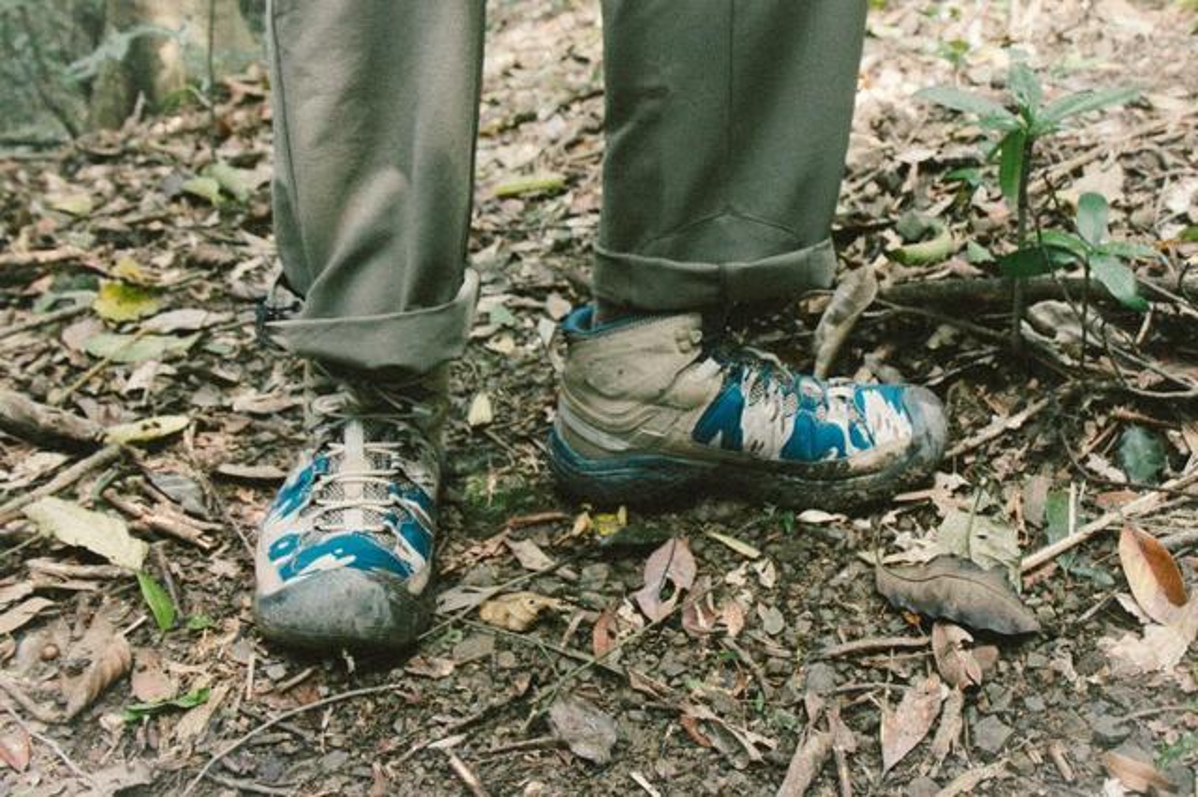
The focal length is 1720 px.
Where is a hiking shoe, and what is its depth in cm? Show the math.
Position in the image: (727, 423)
Endpoints: (558, 401), (940, 453)
Apparent size = √((940 − 558)² + (453 − 401)²) = 386 px
Physical size ≈ 28.6 cm
Depth = focal length × physical size ÷ apparent size = 1720 × 28.6 ÷ 386 = 127.4 cm
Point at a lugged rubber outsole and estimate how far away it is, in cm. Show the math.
Position in the image: (747, 478)
Endpoints: (560, 485), (938, 463)
Apparent size = √((938 − 560)² + (485 − 463)²) = 379 px
Physical size ≈ 28.4 cm
Depth = focal length × physical size ÷ apparent size = 1720 × 28.4 ÷ 379 = 128.9 cm
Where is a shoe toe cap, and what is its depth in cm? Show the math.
Position in the image: (343, 612)
Endpoints: (255, 612), (427, 610)
Apparent size = √((427 − 255)² + (612 − 610)²) = 172 px
Physical size ≈ 11.5 cm
Depth = focal length × physical size ÷ apparent size = 1720 × 11.5 ÷ 172 = 115.0 cm
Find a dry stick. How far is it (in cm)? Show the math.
Position in the image: (875, 646)
Endpoints: (817, 653), (931, 640)
Apparent size = √((931 − 817)² + (653 − 640)²) = 115 px
Physical size ≈ 7.8 cm
Depth = focal length × physical size ÷ apparent size = 1720 × 7.8 ÷ 115 = 116.7 cm
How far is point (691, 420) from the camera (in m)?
1.266
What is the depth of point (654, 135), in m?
1.180
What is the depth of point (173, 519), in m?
1.293
